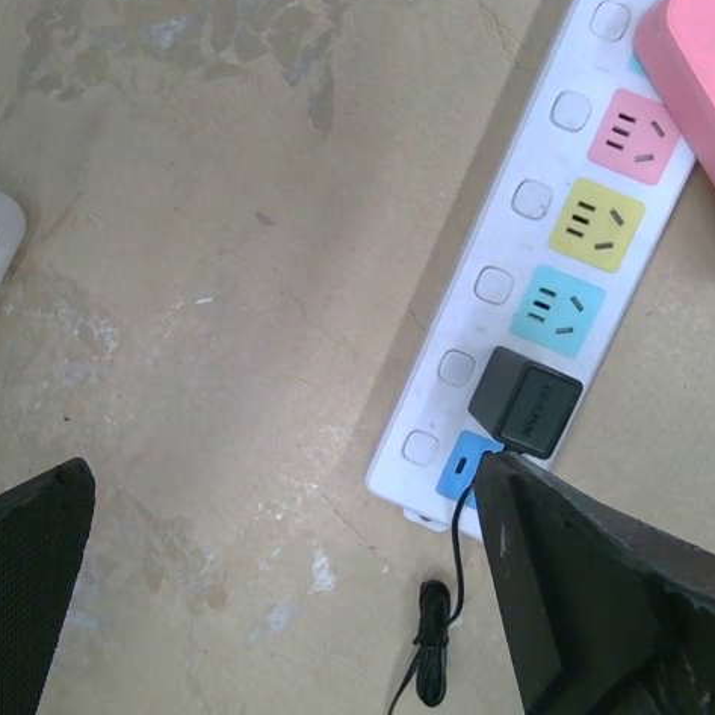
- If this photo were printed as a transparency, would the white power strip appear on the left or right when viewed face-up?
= right
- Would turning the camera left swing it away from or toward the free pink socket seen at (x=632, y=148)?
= away from
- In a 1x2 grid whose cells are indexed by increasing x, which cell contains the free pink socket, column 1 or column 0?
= column 1
